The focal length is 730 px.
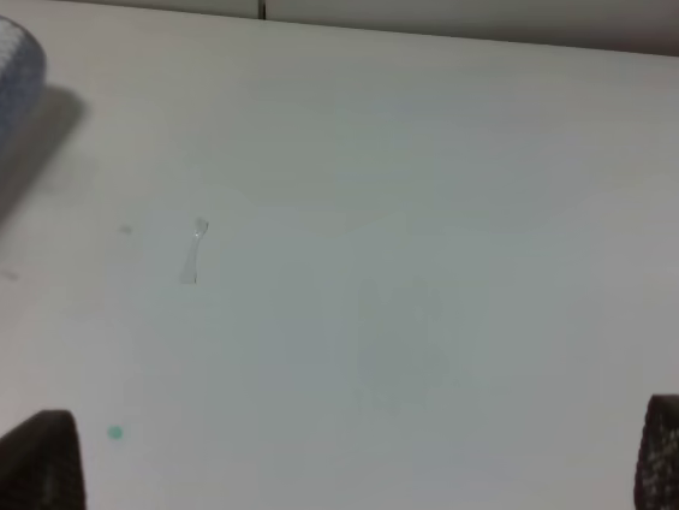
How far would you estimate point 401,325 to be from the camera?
0.454m

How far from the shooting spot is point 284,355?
17.11 inches

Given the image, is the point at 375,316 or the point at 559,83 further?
the point at 559,83

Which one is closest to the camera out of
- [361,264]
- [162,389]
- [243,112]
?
[162,389]

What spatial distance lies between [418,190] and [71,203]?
24.2 cm

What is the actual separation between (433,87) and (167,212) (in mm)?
259

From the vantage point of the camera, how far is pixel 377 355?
17.24 inches

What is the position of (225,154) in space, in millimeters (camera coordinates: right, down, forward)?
(-85, -75, 546)

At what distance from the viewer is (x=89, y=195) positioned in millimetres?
497

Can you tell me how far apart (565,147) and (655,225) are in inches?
3.82

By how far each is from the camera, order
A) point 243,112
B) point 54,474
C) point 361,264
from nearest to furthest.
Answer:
point 54,474 → point 361,264 → point 243,112

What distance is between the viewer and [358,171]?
0.548 metres

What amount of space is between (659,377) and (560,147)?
0.216 metres

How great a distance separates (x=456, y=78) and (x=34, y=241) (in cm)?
36.7

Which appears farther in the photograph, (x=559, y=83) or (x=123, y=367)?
(x=559, y=83)

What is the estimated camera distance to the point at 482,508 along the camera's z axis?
14.84 inches

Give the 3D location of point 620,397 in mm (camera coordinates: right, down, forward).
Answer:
(162, 82, 425)

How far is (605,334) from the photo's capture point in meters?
0.457

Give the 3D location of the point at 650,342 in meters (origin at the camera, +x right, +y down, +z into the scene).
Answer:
(0.192, 0.054, 0.454)

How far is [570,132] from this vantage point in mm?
597

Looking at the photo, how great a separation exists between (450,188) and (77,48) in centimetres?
33.0

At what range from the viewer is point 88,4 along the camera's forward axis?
2.170 ft

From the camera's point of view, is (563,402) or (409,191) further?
(409,191)
